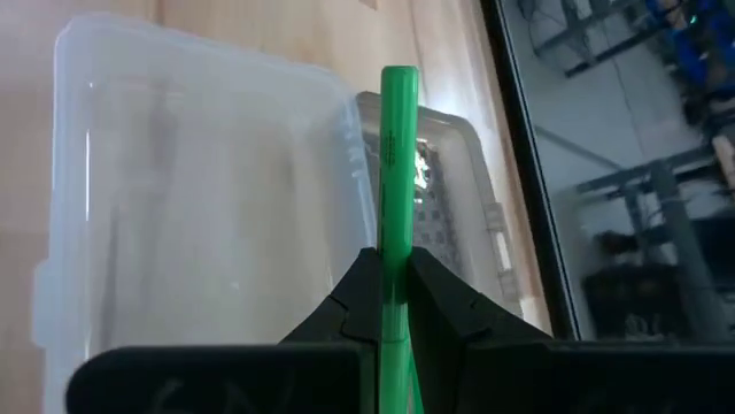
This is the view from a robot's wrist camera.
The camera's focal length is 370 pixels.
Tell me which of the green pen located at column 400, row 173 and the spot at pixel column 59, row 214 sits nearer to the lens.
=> The green pen located at column 400, row 173
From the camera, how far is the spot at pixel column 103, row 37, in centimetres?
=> Roughly 17.8 centimetres
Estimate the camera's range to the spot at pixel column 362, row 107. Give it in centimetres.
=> Roughly 26.7 centimetres
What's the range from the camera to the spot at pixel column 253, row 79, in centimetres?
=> Roughly 21.9 centimetres
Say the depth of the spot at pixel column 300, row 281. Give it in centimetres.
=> Roughly 20.9 centimetres
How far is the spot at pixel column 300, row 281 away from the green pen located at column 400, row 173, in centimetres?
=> Roughly 13.3 centimetres
